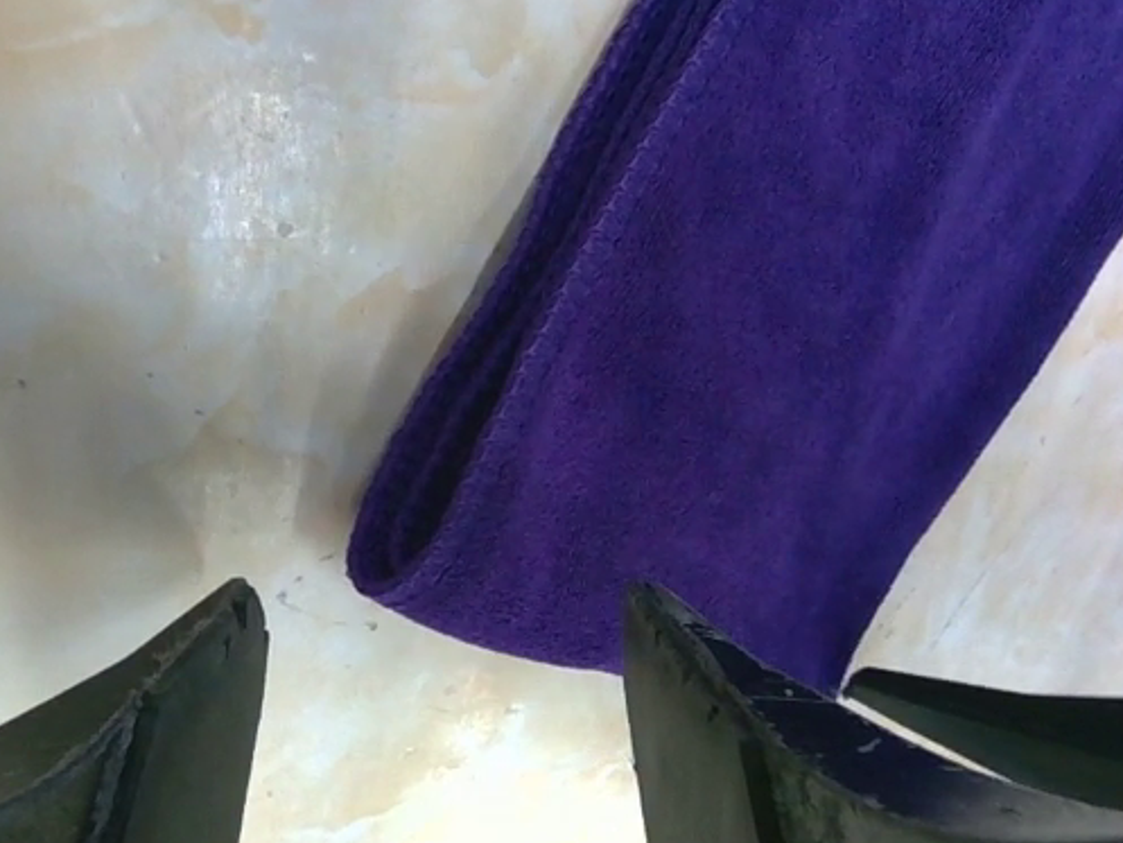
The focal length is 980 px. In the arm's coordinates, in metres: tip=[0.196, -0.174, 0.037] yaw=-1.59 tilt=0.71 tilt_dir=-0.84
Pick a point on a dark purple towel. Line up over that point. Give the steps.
Dark purple towel: at (873, 127)
Where the gripper would land: (358, 538)
Error right in the picture ≈ 0.113 m
Error up in the picture ≈ 0.065 m
Picture right, in the arm's axes = (cos(yaw), sin(yaw)) = (cos(-1.59), sin(-1.59)) = (-0.019, -1.000)
Picture up, in the arm's axes = (-sin(yaw), cos(yaw)) = (1.000, -0.019)
Move = error right · picture right + error up · picture up = 0.113 · (-0.019, -1.000) + 0.065 · (1.000, -0.019) = (0.063, -0.114) m
Goal = tip + move = (0.196, -0.174) + (0.063, -0.114) = (0.259, -0.288) m
Length of the move = √(0.063² + (-0.114)²) = 0.130 m
Lined up before the move (within 0.02 m)? 0.130 ≥ 0.02, so no
